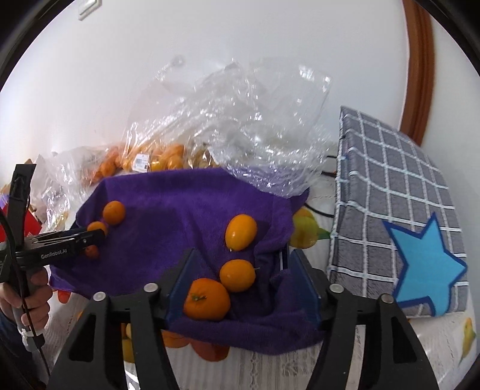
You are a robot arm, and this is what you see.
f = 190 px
Query: For a two-finger grasp, how wide is the round orange fruit seen at (237,274)? Answer in m. Number only.
Result: 0.032
Query: depth from camera for the purple towel seen at (177,211)
Answer in m. Number only.
Result: 0.250
Query: Give me the range from the camera to the round orange fruit seen at (237,274). Answer in m. Number only.
Result: 0.154
